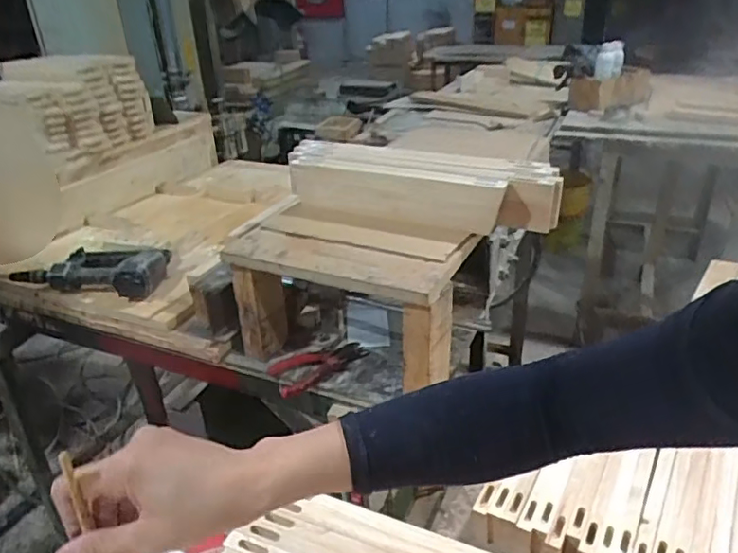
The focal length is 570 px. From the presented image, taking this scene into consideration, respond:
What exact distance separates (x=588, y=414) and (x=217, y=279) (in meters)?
0.69

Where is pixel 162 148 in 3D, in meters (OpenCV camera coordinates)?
(-0.623, -0.387, 1.706)

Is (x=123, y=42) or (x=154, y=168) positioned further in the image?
(x=123, y=42)

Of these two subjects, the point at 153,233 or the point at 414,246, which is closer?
the point at 414,246

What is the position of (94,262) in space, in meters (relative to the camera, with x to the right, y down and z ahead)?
(-0.573, -0.029, 1.181)

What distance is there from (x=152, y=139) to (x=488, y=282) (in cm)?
108.3

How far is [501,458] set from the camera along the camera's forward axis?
389mm

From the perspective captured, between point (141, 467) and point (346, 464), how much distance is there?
0.429ft

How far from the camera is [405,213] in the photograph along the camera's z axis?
917 mm

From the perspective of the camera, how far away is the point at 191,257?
3.968 feet

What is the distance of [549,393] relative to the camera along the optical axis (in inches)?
14.77

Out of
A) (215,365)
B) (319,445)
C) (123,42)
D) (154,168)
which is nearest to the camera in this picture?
(319,445)

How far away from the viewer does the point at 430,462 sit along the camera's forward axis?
1.257 feet

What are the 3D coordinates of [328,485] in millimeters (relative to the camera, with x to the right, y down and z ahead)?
(-27, 139, 377)

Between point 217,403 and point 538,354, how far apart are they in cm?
154.0

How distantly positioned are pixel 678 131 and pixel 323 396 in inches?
84.75

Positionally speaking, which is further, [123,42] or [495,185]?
[123,42]

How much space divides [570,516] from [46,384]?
2240 mm

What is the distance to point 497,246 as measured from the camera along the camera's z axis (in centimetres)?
106.3

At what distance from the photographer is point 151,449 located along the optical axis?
0.37 m

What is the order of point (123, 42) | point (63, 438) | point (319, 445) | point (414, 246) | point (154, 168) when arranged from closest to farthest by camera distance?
point (319, 445) → point (414, 246) → point (154, 168) → point (63, 438) → point (123, 42)

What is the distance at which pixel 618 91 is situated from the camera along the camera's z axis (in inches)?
97.03

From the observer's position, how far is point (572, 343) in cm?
255.4
